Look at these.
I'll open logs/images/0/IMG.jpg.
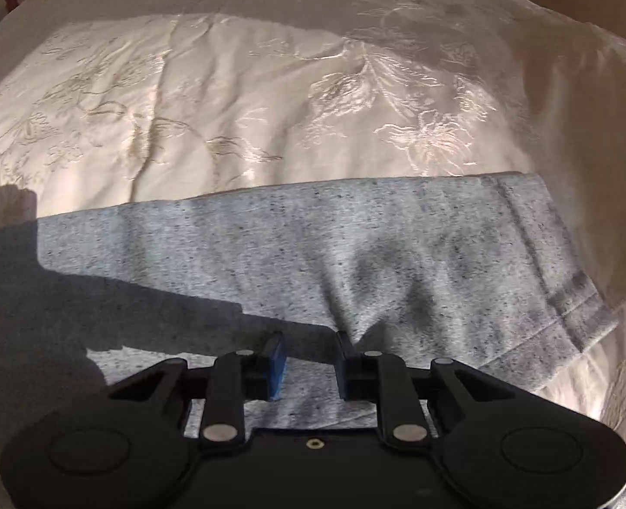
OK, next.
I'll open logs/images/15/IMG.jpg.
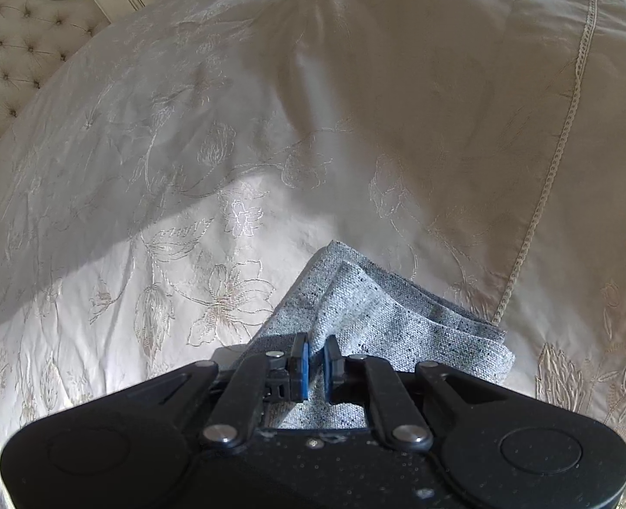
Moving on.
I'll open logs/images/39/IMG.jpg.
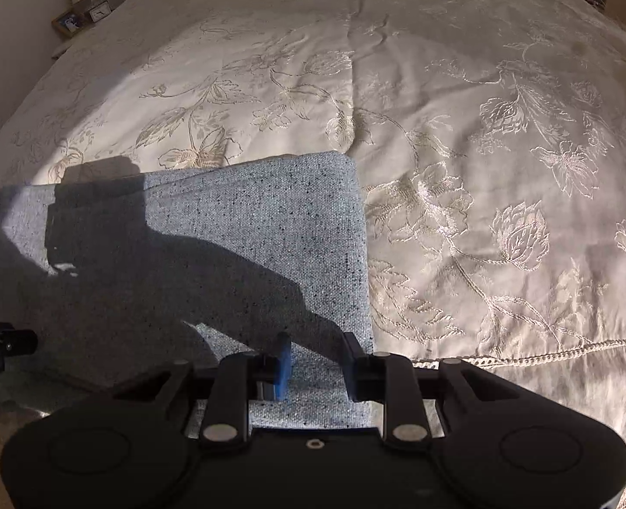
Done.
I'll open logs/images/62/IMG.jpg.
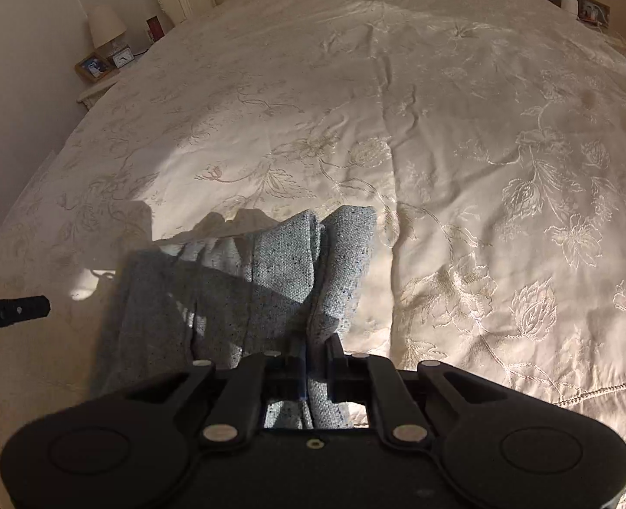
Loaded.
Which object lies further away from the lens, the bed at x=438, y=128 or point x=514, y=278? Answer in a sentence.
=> The bed at x=438, y=128 is further away.
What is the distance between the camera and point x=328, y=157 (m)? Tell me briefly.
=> Roughly 0.374 metres from the viewpoint.
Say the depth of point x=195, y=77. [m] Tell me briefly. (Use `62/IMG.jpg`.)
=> Maybe 0.662 metres.
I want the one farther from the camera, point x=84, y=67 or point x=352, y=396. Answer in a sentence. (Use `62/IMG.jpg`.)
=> Point x=84, y=67 sits farther back.
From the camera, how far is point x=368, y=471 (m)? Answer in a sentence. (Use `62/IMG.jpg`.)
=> I'd say 0.047 metres.
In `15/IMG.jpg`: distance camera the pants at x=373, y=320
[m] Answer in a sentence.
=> The depth is 0.165 metres.
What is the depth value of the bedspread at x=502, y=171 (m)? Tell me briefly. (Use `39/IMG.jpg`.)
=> Approximately 0.211 metres.
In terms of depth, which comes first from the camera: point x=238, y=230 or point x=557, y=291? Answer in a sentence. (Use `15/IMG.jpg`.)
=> Point x=557, y=291 is closer to the camera.
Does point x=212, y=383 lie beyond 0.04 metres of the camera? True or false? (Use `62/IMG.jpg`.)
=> true
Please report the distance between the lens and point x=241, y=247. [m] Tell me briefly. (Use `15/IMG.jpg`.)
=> Looks like 0.252 metres.
